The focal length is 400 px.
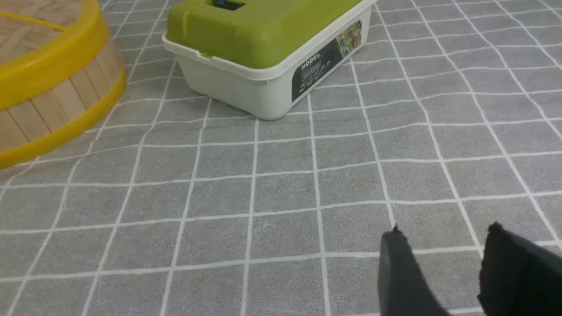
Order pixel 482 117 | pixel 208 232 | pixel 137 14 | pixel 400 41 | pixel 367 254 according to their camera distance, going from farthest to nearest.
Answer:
pixel 137 14, pixel 400 41, pixel 482 117, pixel 208 232, pixel 367 254

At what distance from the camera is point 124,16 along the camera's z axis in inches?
23.03

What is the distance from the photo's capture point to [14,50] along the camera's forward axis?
35.1cm

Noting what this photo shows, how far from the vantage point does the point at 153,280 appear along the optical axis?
24.8 cm

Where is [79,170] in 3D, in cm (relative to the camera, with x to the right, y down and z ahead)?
(-17.7, 0.4, 33.7)

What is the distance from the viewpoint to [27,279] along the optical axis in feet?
0.85

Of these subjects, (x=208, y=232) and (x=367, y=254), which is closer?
(x=367, y=254)

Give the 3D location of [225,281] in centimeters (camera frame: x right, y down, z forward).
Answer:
(-3.9, 7.0, 24.1)

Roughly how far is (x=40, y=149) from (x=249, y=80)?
20.1cm

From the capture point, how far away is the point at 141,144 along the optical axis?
0.35 metres

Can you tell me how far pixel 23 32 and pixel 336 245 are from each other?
1.158 ft

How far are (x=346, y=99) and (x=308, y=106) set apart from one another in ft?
0.11

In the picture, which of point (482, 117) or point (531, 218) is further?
point (482, 117)

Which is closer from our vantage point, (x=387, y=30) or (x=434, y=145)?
(x=434, y=145)

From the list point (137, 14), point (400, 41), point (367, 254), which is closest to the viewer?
point (367, 254)

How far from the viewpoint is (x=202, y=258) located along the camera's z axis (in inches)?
10.04

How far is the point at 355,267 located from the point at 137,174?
0.629 ft

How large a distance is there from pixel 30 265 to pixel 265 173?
172 mm

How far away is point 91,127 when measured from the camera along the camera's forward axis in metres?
0.39

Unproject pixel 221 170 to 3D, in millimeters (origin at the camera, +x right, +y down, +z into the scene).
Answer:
(-53, 4, 313)

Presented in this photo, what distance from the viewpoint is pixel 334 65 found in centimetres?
38.3

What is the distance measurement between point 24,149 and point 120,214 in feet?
0.43

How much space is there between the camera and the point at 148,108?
0.39 meters
